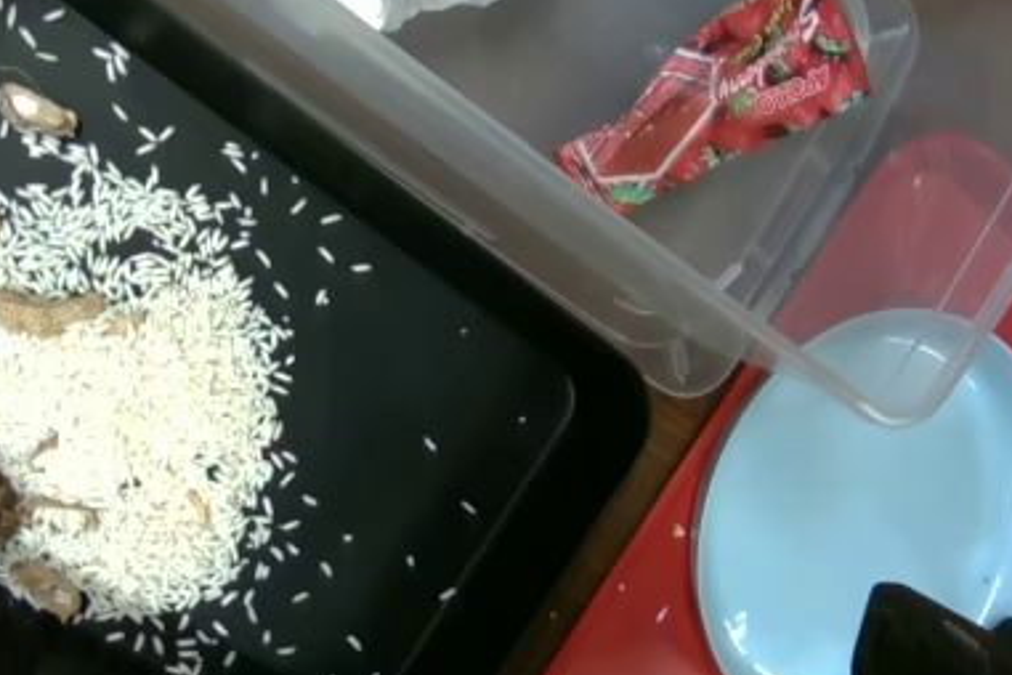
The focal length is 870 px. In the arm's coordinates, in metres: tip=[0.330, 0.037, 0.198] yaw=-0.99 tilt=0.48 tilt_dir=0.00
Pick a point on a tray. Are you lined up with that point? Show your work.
Tray: at (458, 405)
Where the gripper would land: (274, 386)
Error right in the image ≈ 0.065 m
Error up in the image ≈ -0.008 m
Image right, in the arm's axes = (cos(yaw), sin(yaw)) = (cos(-0.99), sin(-0.99)) = (0.549, -0.836)
Image up, in the arm's axes = (-sin(yaw), cos(yaw)) = (0.836, 0.549)
Move = error right × image right + error up × image up = 0.065 × (0.549, -0.836) + (-0.008) × (0.836, 0.549) = (0.029, -0.059) m
Target = tip + move = (0.330, 0.037) + (0.029, -0.059) = (0.359, -0.022) m
Length of the move = √(0.029² + (-0.059)²) = 0.066 m
Lined up (within 0.02 m)? 0.066 ≥ 0.02, so no
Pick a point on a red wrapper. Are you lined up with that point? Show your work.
Red wrapper: at (766, 73)
Where the gripper would land: (274, 386)
Error right in the image ≈ 0.178 m
Error up in the image ≈ 0.115 m
Image right, in the arm's axes = (cos(yaw), sin(yaw)) = (cos(-0.99), sin(-0.99)) = (0.549, -0.836)
Image up, in the arm's axes = (-sin(yaw), cos(yaw)) = (0.836, 0.549)
Move = error right × image right + error up × image up = 0.178 × (0.549, -0.836) + 0.115 × (0.836, 0.549) = (0.194, -0.086) m
Target = tip + move = (0.330, 0.037) + (0.194, -0.086) = (0.524, -0.049) m
Length of the move = √(0.194² + (-0.086)²) = 0.212 m
Lined up (within 0.02 m)? 0.212 ≥ 0.02, so no
